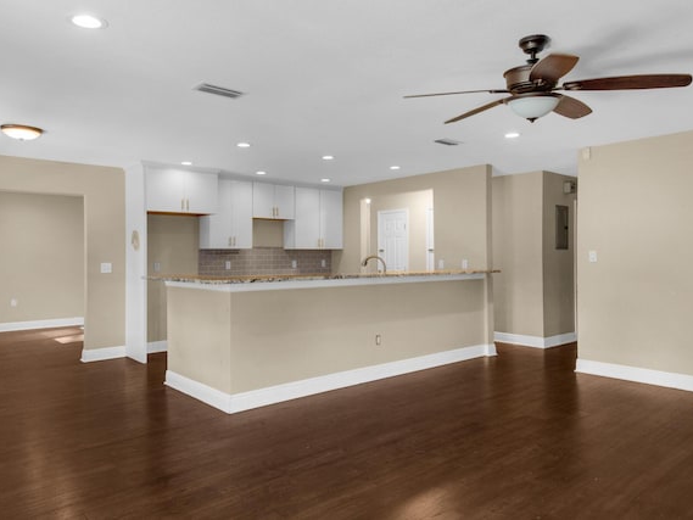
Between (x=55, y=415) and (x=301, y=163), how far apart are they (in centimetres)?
371

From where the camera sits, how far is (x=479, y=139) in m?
4.92

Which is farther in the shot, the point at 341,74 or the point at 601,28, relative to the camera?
the point at 341,74

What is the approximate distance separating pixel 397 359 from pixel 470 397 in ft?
3.45

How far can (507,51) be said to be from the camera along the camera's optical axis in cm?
278

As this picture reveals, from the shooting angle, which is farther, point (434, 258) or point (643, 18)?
point (434, 258)

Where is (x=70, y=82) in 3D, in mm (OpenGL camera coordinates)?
(-1774, 1141, -3221)

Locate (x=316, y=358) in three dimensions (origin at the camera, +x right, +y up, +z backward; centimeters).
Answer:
(-28, -90, -459)

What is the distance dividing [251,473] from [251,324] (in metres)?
1.47

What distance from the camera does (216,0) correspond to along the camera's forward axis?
7.26ft

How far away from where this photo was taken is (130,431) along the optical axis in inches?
142

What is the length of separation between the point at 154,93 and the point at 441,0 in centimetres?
213

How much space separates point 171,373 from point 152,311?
1977 millimetres

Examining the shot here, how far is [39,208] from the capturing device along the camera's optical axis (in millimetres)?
8601

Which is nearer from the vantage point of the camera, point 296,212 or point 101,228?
point 101,228

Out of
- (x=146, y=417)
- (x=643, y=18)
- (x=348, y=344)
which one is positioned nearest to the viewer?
(x=643, y=18)

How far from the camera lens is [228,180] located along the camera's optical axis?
279 inches

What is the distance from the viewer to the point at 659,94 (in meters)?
3.55

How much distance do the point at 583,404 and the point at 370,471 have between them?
2.27m

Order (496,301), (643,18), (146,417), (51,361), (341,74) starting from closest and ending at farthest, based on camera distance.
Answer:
(643,18), (341,74), (146,417), (51,361), (496,301)

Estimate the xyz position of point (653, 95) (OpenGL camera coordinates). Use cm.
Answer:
(219, 117, -358)

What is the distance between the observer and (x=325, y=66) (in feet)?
9.82

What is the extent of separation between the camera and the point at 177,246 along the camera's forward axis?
6.91 m
